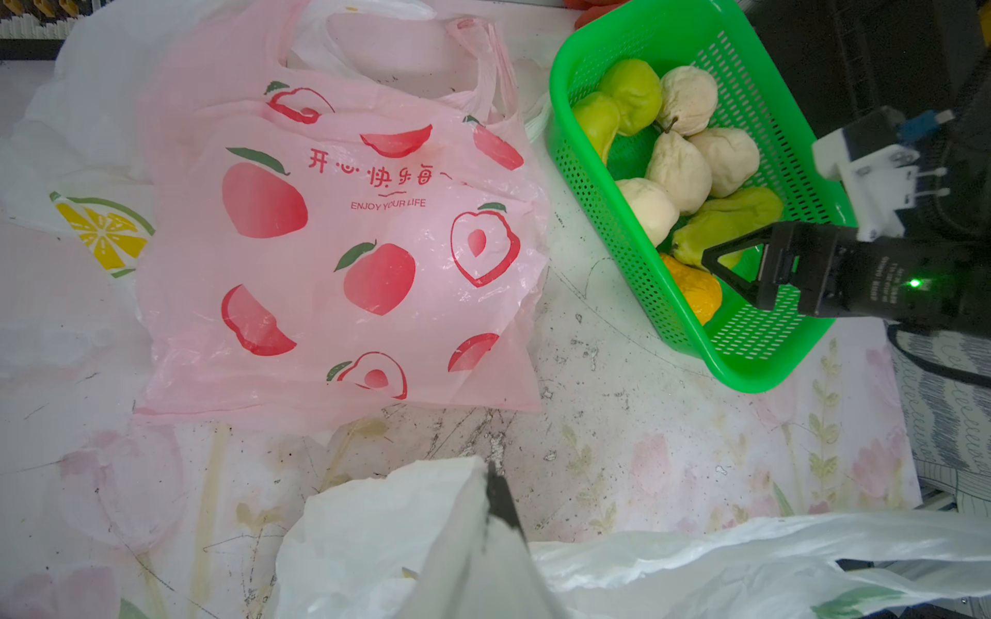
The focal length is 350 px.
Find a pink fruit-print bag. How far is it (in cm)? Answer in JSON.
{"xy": [346, 256], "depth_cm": 26.7}
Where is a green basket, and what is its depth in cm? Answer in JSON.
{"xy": [751, 344], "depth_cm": 38.6}
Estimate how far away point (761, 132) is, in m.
0.412
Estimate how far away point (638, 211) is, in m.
0.354
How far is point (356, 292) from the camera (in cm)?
26.0
